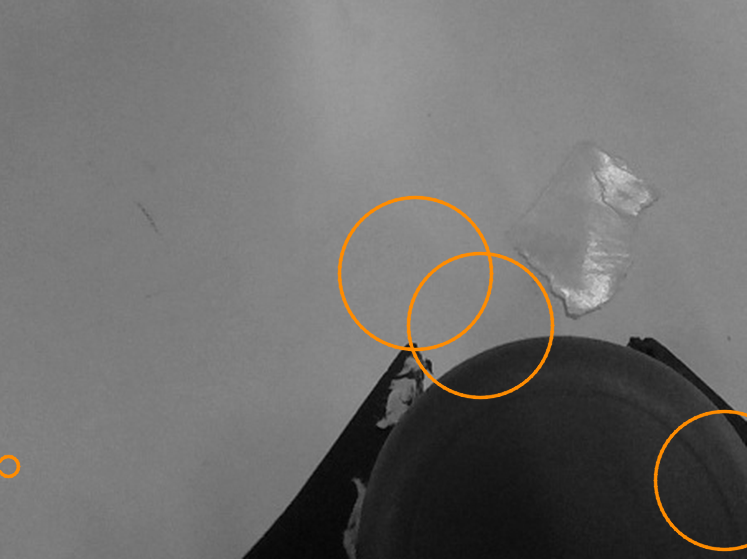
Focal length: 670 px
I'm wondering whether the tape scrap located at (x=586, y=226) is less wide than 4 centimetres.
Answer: Yes.
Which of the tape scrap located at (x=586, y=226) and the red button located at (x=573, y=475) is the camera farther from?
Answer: The tape scrap.
